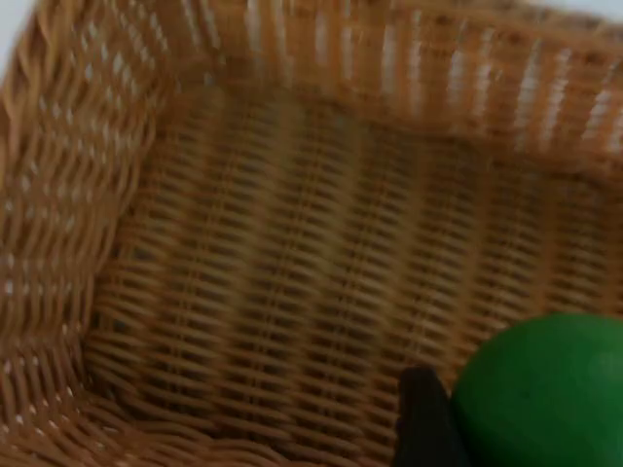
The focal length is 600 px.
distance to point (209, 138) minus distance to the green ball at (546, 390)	130 mm
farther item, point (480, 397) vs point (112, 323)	point (112, 323)
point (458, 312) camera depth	206 mm
